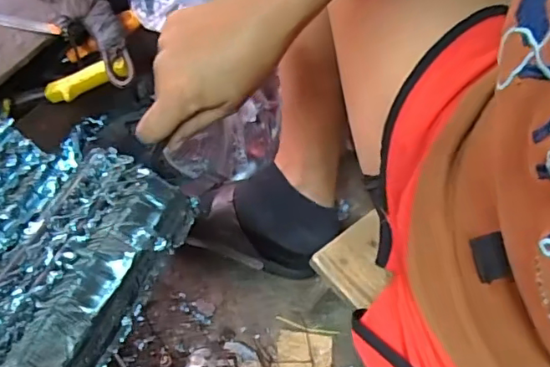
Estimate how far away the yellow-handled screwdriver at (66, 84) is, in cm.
62.8
